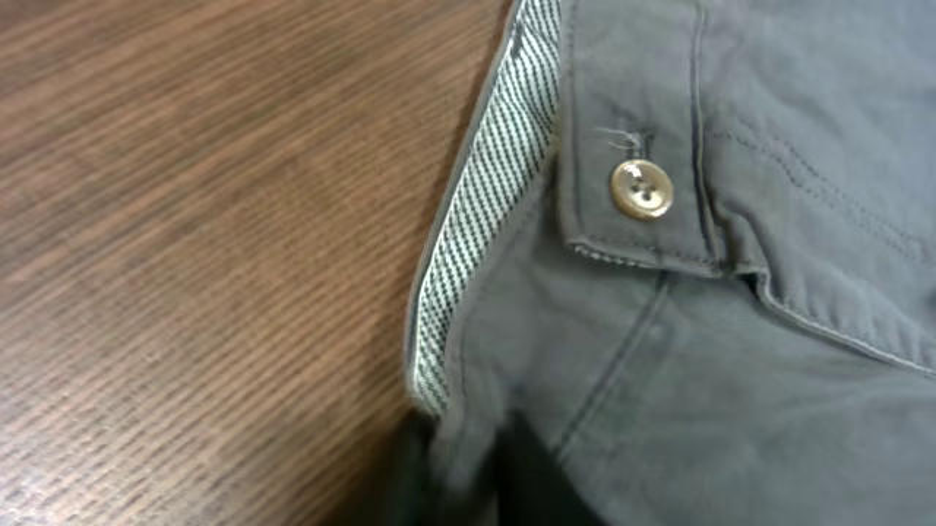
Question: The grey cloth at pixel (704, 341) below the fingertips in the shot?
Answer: no

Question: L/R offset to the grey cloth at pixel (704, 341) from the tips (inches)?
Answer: 2.4 to the right

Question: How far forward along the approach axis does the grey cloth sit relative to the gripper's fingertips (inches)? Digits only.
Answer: 1.2

